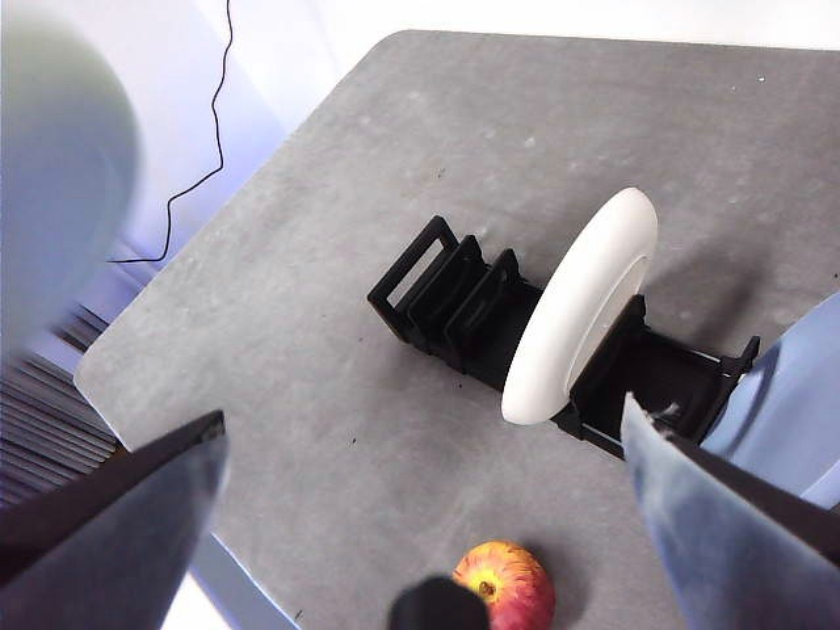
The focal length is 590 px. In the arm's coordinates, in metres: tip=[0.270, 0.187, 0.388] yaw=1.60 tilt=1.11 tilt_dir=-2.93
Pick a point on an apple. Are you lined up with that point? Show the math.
Apple: at (500, 570)
Where the gripper would land, going straight down: below the picture
Gap right in the picture ≈ -0.055 m
Gap up in the picture ≈ 0.065 m
Picture right, in the arm's axes = (cos(yaw), sin(yaw)) = (cos(1.60), sin(1.60)) = (-0.029, 1.000)
Picture up, in the arm's axes = (-sin(yaw), cos(yaw)) = (-1.000, -0.029)
Move = gap right × picture right + gap up × picture up = -0.055 × (-0.029, 1.000) + 0.065 × (-1.000, -0.029) = (-0.063, -0.057) m
New position = tip + move = (0.270, 0.187) + (-0.063, -0.057) = (0.207, 0.130) m
Distance to move = √((-0.063)² + (-0.057)²) = 0.085 m
Lined up (within 0.02 m)? 0.085 ≥ 0.02, so no
